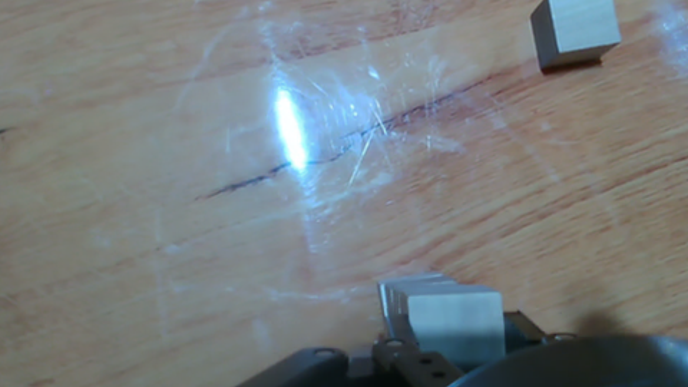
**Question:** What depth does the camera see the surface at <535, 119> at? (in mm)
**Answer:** Maybe 335mm.

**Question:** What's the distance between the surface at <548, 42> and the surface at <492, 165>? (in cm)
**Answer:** Just about 6.7cm.

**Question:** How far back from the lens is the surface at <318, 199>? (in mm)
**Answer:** Maybe 331mm.

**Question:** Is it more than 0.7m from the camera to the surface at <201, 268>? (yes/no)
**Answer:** no

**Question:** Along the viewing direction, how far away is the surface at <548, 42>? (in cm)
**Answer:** About 31.8cm from the camera.

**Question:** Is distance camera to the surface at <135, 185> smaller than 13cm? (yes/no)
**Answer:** no

